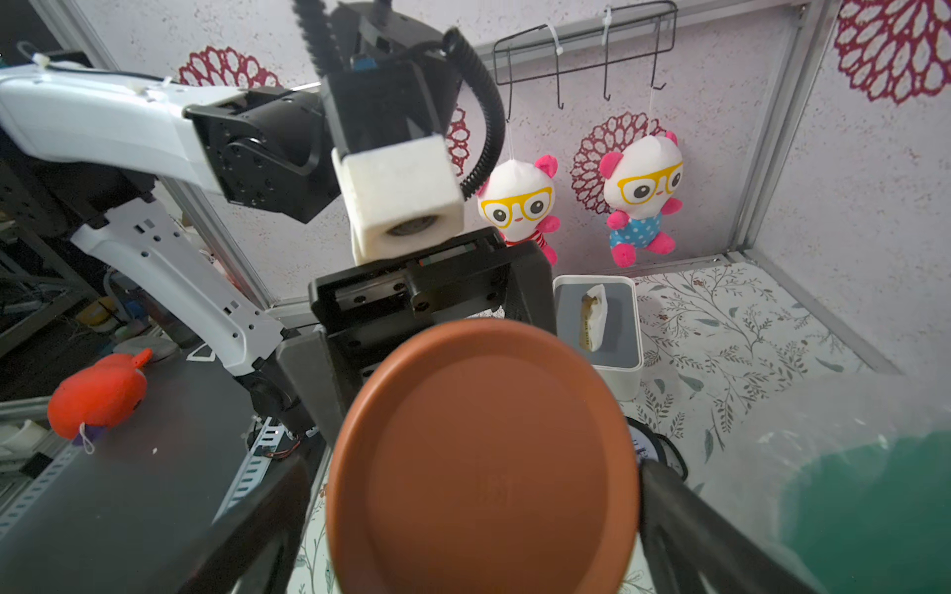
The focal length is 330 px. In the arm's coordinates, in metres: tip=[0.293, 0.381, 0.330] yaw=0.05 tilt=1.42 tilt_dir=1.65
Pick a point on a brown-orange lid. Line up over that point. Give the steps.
Brown-orange lid: at (483, 493)
Where the gripper would land: (474, 480)
Error right in the image ~ 0.004 m
Error up in the image ~ -0.008 m
Image right, in the arm's axes = (cos(yaw), sin(yaw)) = (cos(0.05), sin(0.05)) = (0.999, 0.050)
Image up, in the arm's axes = (-sin(yaw), cos(yaw)) = (-0.050, 0.999)
Move = error right * image right + error up * image up = 0.004 * (0.999, 0.050) + (-0.008) * (-0.050, 0.999) = (0.004, -0.008) m
New position = tip + move = (0.293, 0.381) + (0.004, -0.008) = (0.297, 0.373) m
Length of the move = sqrt(0.004**2 + (-0.008)**2) = 0.009 m
Already lined up (within 0.02 m)? 0.009 < 0.02, so yes
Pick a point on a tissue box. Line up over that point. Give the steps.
Tissue box: at (615, 360)
Where the gripper would land: (474, 480)
Error right in the image ~ 0.143 m
Error up in the image ~ 0.252 m
Image right, in the arm's axes = (cos(yaw), sin(yaw)) = (cos(0.05), sin(0.05)) = (0.999, 0.050)
Image up, in the arm's axes = (-sin(yaw), cos(yaw)) = (-0.050, 0.999)
Move = error right * image right + error up * image up = 0.143 * (0.999, 0.050) + 0.252 * (-0.050, 0.999) = (0.130, 0.259) m
New position = tip + move = (0.293, 0.381) + (0.130, 0.259) = (0.423, 0.640) m
Length of the move = sqrt(0.130**2 + 0.259**2) = 0.290 m
Already lined up (within 0.02 m)? 0.290 >= 0.02, so no
